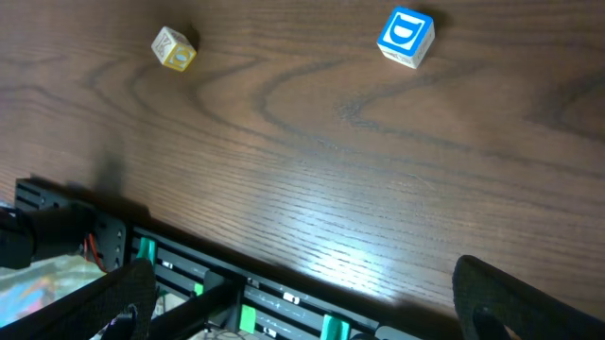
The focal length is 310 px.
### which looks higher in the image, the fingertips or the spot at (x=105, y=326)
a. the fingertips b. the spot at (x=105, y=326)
a

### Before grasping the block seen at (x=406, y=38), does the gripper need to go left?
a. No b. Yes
a

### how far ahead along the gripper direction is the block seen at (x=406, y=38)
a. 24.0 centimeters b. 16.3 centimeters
b

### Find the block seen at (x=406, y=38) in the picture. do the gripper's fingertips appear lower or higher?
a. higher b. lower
b

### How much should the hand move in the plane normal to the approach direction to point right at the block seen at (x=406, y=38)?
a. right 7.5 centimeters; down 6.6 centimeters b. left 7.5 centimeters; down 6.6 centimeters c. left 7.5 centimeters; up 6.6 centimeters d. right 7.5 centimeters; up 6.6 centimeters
d

